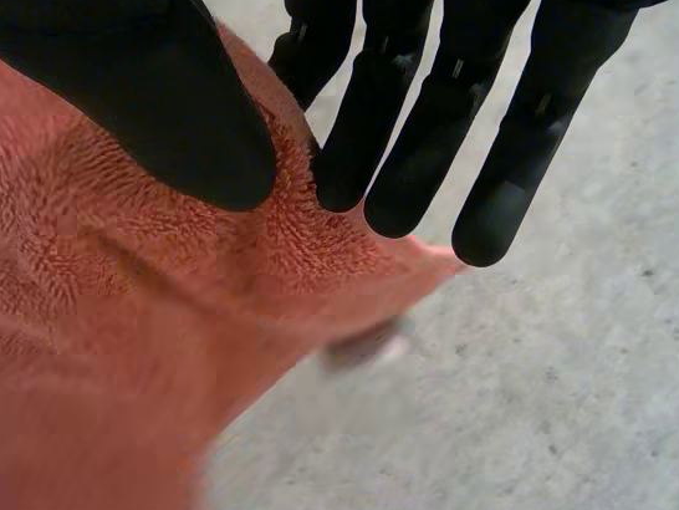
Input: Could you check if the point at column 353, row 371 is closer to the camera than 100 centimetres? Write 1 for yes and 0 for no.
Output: 1
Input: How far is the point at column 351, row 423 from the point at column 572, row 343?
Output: About 27.3 centimetres.
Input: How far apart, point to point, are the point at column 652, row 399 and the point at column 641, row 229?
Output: About 20.7 centimetres.
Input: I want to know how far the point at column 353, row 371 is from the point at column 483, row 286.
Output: About 18.1 centimetres.
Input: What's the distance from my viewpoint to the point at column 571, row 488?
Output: About 52.7 centimetres.
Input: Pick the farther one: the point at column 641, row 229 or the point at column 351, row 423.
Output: The point at column 641, row 229.
